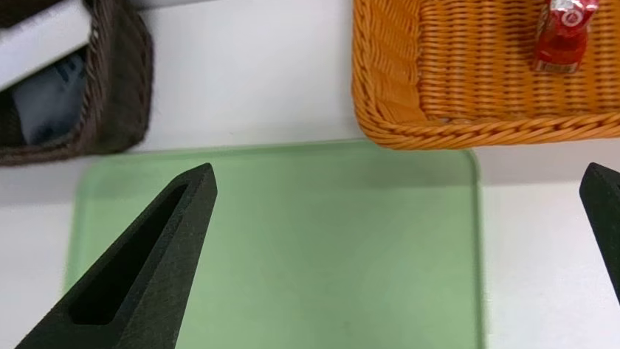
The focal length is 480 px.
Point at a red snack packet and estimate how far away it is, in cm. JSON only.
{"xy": [565, 5], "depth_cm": 29.6}
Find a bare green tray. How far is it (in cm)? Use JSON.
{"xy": [322, 285], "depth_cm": 39.8}
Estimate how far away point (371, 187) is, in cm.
40.8
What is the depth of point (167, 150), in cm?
45.8
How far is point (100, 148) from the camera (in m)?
0.414
